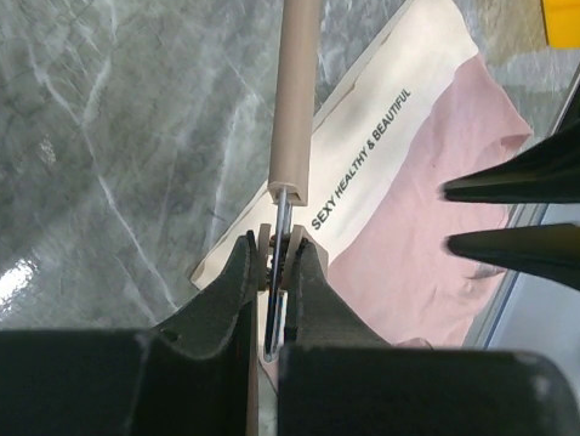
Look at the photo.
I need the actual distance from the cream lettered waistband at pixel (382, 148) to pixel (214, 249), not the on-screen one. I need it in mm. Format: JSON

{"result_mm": 143}

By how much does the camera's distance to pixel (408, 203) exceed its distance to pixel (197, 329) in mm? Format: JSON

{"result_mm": 273}

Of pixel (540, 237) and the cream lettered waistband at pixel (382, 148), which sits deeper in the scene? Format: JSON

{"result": "cream lettered waistband at pixel (382, 148)"}

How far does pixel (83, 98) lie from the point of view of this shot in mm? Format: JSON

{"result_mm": 188}

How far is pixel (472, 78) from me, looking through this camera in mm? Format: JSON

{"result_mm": 393}

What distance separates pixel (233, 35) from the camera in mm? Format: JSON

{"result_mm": 231}

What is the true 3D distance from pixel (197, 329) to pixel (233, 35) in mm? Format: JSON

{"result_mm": 187}

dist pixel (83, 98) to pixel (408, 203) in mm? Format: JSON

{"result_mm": 240}

